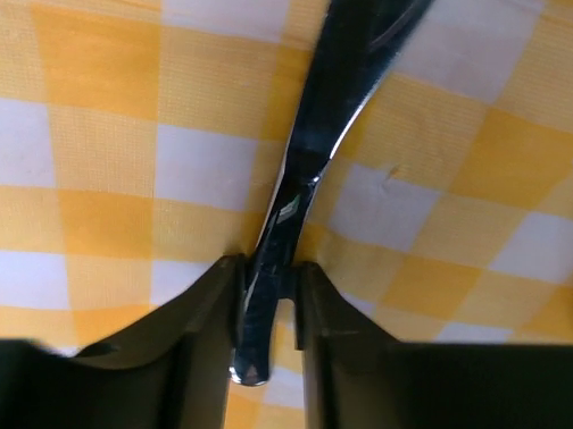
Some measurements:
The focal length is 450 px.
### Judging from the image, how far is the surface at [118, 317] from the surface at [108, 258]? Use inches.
About 1.2 inches.

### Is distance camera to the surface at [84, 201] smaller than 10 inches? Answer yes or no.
Yes.

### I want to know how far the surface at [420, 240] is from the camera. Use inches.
About 5.2 inches.

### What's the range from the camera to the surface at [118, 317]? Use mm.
About 160 millimeters.

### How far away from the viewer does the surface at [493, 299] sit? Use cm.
About 14.5 centimeters.

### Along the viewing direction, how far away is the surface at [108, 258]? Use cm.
About 14.0 centimeters.

